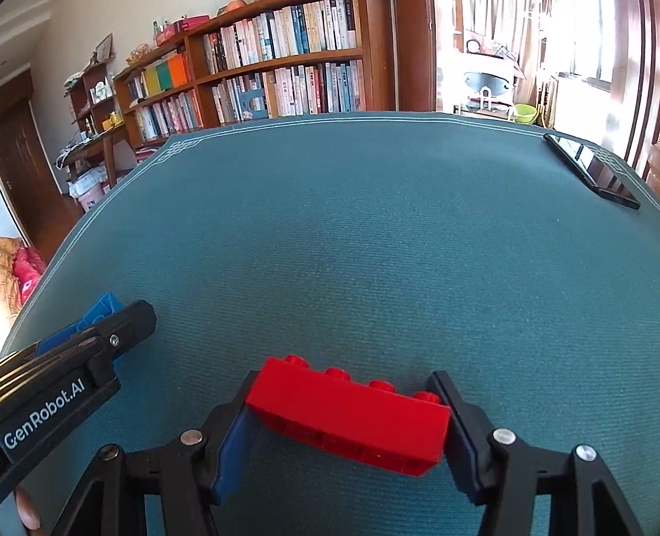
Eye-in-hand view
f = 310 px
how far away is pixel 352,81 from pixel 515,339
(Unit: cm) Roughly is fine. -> ~103 centimetres.
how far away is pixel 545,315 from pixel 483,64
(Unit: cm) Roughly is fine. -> ~433 centimetres.
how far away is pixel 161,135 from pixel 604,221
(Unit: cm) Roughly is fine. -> ~191 centimetres.
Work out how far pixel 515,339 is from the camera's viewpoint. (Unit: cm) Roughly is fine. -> ~12 centimetres.
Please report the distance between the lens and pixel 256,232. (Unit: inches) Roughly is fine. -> ~8 inches.
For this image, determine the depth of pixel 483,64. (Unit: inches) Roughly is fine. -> ~116 inches.
